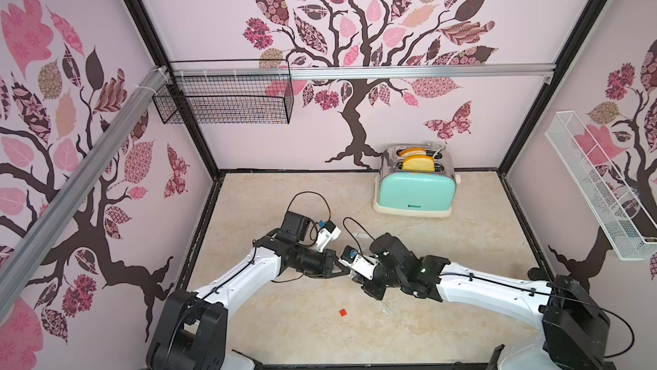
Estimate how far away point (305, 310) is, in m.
0.88
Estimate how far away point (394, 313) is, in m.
0.87
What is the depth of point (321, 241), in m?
0.79
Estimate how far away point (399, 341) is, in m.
0.83
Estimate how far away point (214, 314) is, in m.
0.43
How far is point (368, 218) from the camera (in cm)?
109.3
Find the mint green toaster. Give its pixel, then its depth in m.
(412, 182), 0.983 m
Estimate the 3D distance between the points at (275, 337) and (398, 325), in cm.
34.2
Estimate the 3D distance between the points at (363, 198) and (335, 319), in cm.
45.4
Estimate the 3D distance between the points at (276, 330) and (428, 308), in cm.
43.5
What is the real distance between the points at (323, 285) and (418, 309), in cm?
28.9
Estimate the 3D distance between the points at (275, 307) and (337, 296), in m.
0.18
